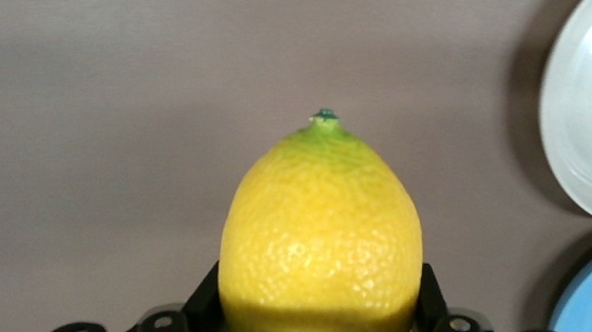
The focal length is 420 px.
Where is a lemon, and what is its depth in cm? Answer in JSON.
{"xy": [320, 260], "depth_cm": 10.6}
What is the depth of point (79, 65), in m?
0.259
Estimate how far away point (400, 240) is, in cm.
11.9
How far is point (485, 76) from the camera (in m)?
0.290
